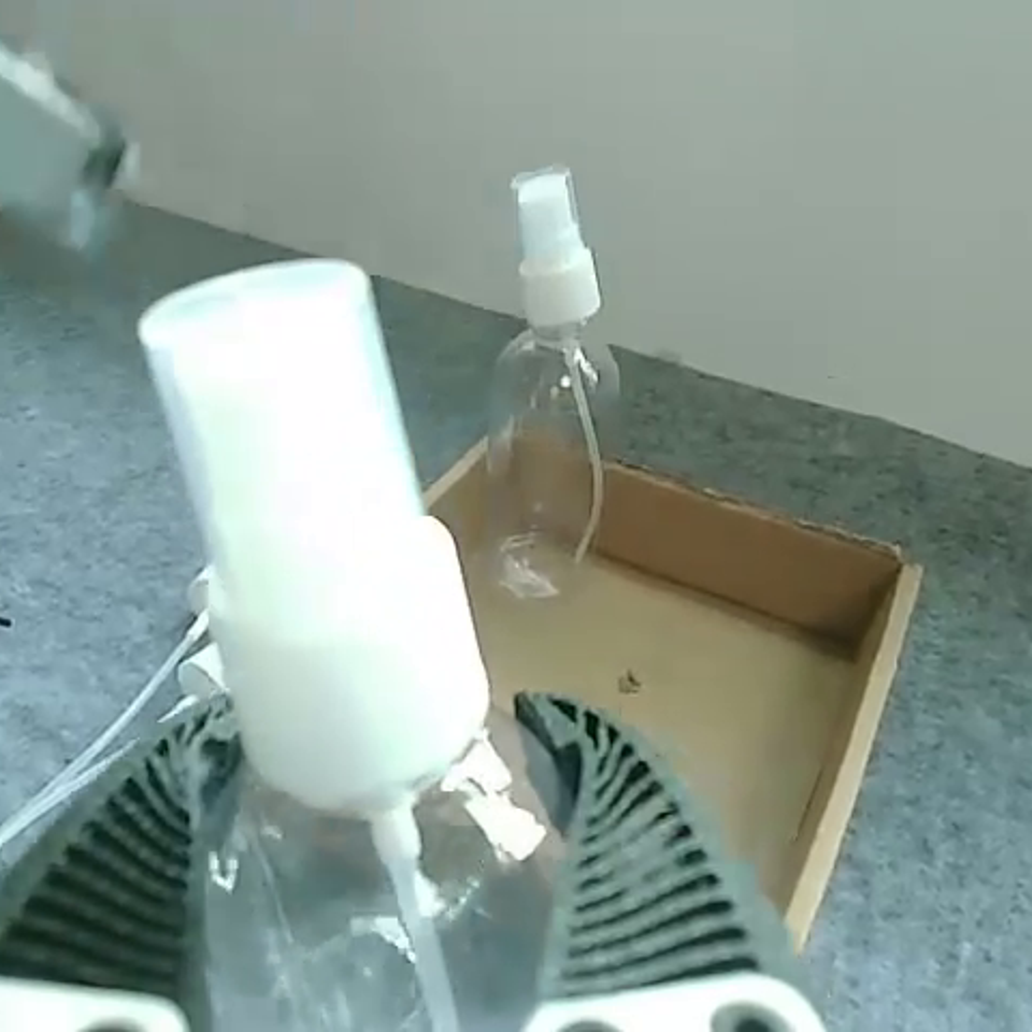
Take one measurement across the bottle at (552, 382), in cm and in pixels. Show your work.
True size ≈ 4.0 cm
Endpoints: (493, 382), (618, 382)
Size in the image = 618 - 493 = 125 px
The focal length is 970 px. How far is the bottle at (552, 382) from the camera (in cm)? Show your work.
Depth = focal length × true size / size in the image = 970 × 4.0 / 125 = 31.0 cm
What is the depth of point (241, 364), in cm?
8.0
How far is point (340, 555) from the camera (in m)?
0.09
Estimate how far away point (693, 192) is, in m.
0.45
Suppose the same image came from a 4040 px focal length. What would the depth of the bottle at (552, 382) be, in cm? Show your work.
Depth = focal length × true size / size in the image = 4040 × 4.0 / 125 = 129.3 cm
